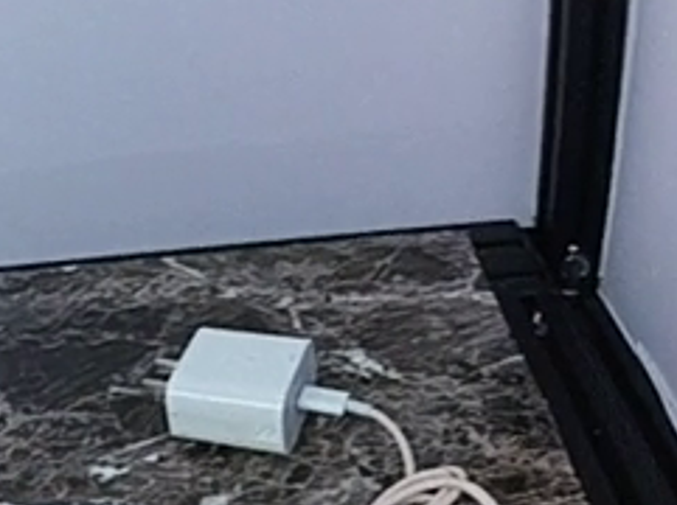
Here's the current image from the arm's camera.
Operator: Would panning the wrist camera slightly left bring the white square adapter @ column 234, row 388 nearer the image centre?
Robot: Yes.
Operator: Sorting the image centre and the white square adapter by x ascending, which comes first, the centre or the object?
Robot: The object.
